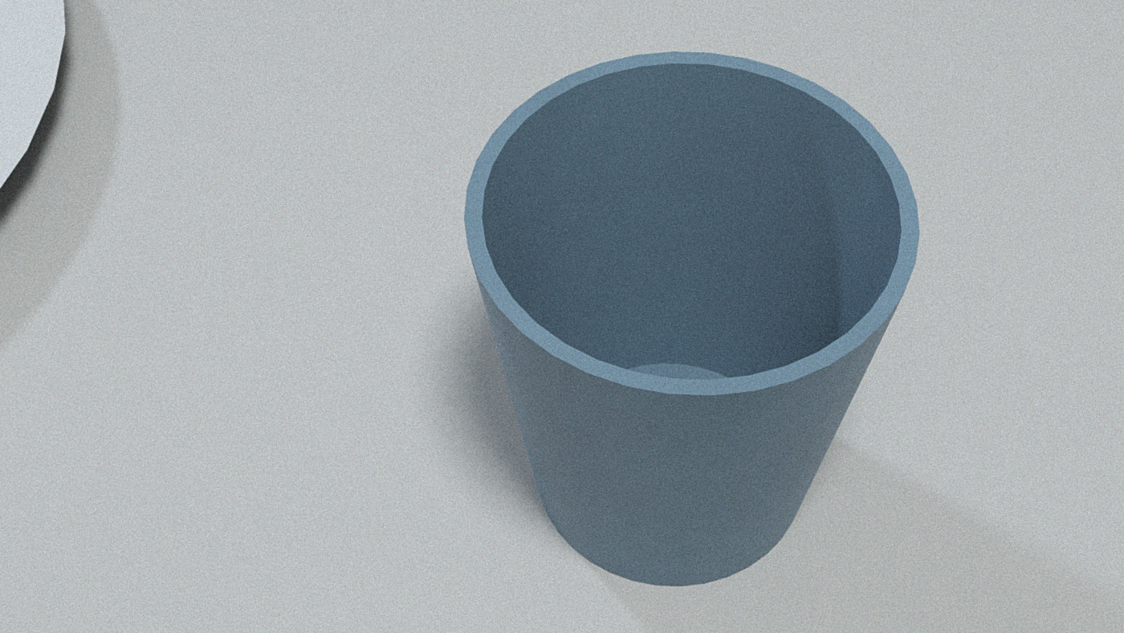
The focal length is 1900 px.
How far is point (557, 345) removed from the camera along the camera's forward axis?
0.298 m

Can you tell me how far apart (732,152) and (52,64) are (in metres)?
0.167

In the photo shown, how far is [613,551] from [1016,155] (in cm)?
14.5

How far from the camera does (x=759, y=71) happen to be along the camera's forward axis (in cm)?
33.6

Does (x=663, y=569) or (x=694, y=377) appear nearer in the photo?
(x=663, y=569)

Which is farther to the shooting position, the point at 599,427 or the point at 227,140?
the point at 227,140

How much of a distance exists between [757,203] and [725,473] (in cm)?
6.0

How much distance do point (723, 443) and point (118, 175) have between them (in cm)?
18.0

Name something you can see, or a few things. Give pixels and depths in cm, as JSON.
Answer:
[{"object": "cup", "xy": [685, 280], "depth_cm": 37.3}]

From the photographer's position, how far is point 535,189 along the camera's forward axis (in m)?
0.340

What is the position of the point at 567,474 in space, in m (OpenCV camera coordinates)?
(0.001, 0.028, 0.335)

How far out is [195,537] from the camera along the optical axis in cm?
36.7

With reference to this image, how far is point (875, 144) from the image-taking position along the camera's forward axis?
32.5 centimetres

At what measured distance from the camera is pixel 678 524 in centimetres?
33.5

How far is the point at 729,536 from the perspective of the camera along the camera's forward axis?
13.52 inches

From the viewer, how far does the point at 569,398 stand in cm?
30.7

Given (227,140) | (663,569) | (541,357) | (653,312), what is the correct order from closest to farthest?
(541,357), (663,569), (653,312), (227,140)

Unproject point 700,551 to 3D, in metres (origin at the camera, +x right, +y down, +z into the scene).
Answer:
(0.025, 0.043, 0.347)
